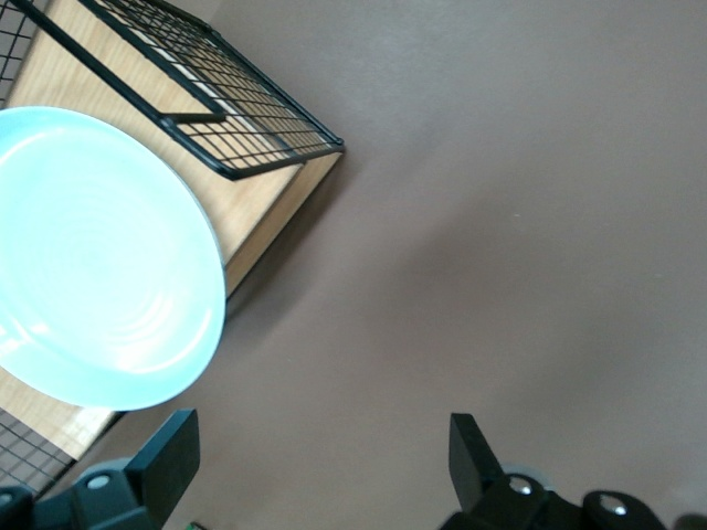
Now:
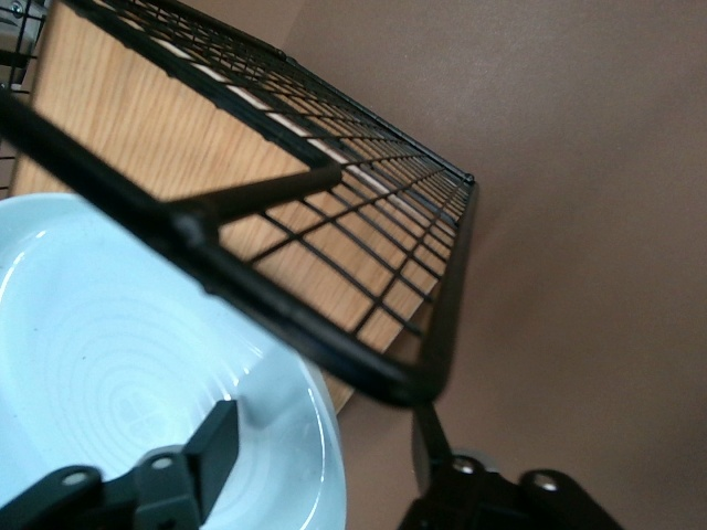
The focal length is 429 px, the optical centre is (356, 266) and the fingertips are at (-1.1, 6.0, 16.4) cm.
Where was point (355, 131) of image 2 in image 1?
[250, 97]
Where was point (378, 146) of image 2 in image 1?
[264, 108]
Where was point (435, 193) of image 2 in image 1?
[295, 141]
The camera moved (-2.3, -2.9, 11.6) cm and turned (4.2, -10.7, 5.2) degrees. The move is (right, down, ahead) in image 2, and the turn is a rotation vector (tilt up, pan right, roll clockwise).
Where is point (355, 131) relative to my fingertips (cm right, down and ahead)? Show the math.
In image 1: (250, 97)
Lens distortion: small
Corrected for the turn = (250, 97) rotated by (-4.2, 10.7, -5.2) degrees = (321, 143)
Parallax in x = 321 - 355 = -34 px
Pixels from centre = 321 - 356 = -35 px
Depth = (focal length * move right - pixels from centre * move ahead) / parallax = (429 * (-2.3) - (-35) * 11.6) / (-34) = (-986.7 - (-406)) / (-34) = -580.7 / (-34) = 17.1 cm
Right of the camera = (x - centre x) * depth / focal length = (355 - 356) * 17.1 / 429 = 0.0 cm
Down from the camera = (y - centre y) * depth / focal length = (131 - 266) * 17.1 / 429 = -5.4 cm
Offset = (right, down, depth) - fingertips = (0.0, -5.4, 17.1) - (-1.1, 6.0, 16.4) = (1.1, -11.4, 0.7) cm
Between the fingers? no
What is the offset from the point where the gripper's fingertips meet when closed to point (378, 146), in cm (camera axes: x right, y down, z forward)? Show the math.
In image 1: (264, 108)
Lens distortion: small
Corrected for the turn = (264, 108) rotated by (-4.2, 10.7, -5.2) degrees = (335, 151)
Parallax in x = 335 - 378 = -43 px
Pixels from centre = 335 - 356 = -21 px
Depth = (focal length * move right - pixels from centre * move ahead) / parallax = (429 * (-2.3) - (-21) * 11.6) / (-43) = (-986.7 - (-243.6)) / (-43) = -743.1 / (-43) = 17.3 cm
Right of the camera = (x - centre x) * depth / focal length = (378 - 356) * 17.3 / 429 = 0.9 cm
Down from the camera = (y - centre y) * depth / focal length = (146 - 266) * 17.3 / 429 = -4.8 cm
Offset = (right, down, depth) - fingertips = (0.9, -4.8, 17.3) - (-1.1, 6.0, 16.4) = (2.0, -10.8, 0.9) cm
Between the fingers? no
